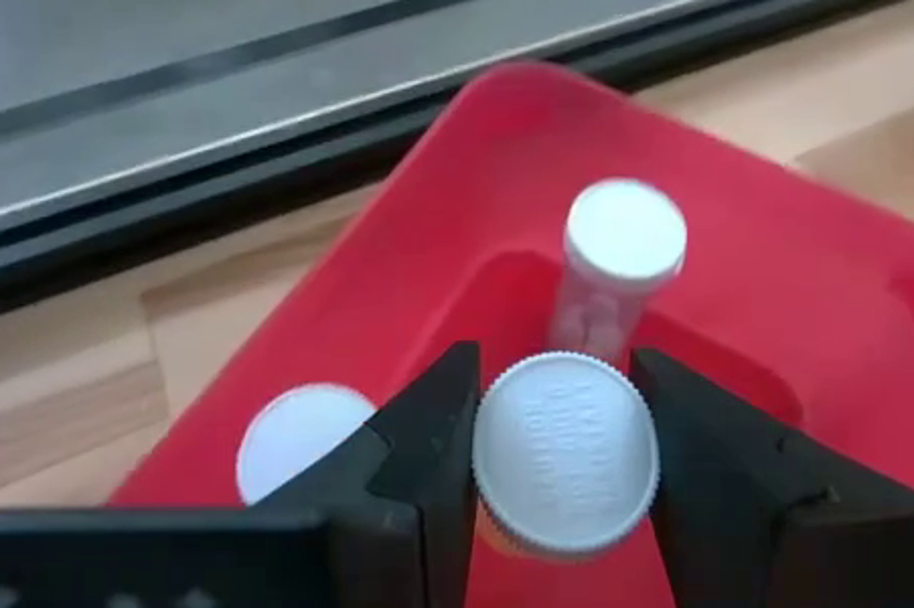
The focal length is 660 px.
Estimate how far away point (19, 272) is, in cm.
18.7
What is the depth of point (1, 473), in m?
0.17
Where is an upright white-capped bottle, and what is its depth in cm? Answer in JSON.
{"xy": [625, 236], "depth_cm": 14.2}
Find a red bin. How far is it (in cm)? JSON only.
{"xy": [858, 292], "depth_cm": 15.8}
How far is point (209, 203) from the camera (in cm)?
20.1
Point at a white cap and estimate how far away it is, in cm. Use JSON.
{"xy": [566, 454], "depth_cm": 9.0}
